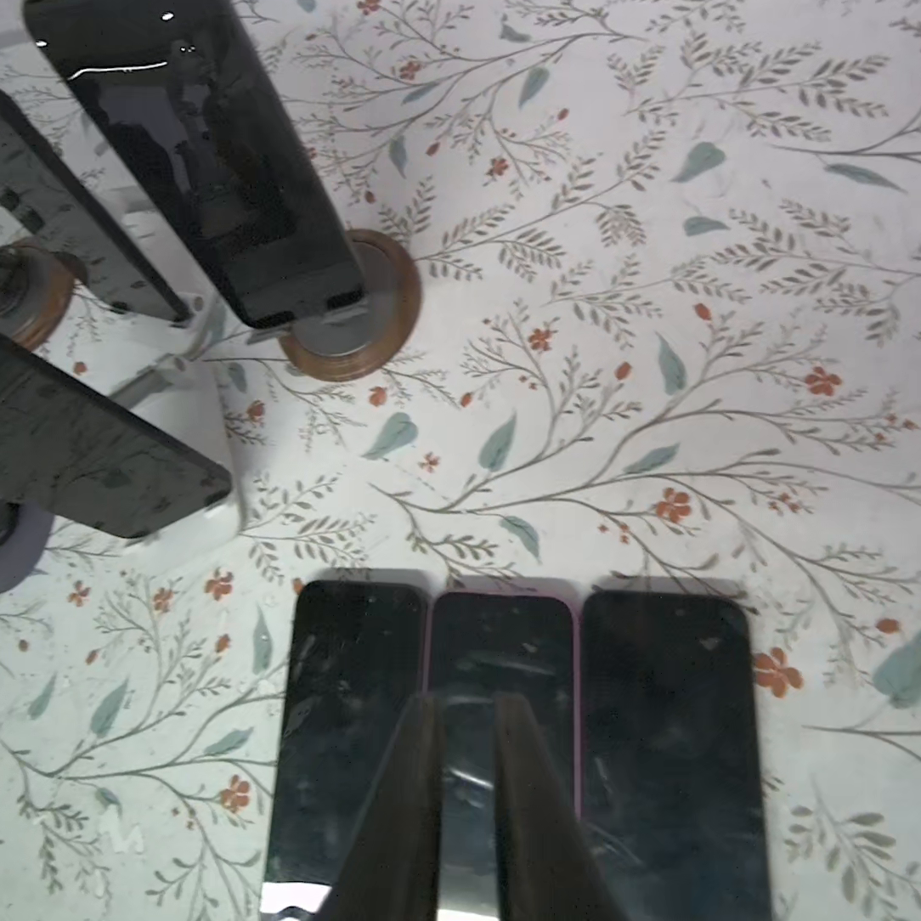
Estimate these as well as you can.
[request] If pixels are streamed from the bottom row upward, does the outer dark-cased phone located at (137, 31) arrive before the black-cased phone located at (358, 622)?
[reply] no
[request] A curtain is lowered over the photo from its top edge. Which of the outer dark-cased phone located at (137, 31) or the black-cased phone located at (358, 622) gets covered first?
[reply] the outer dark-cased phone
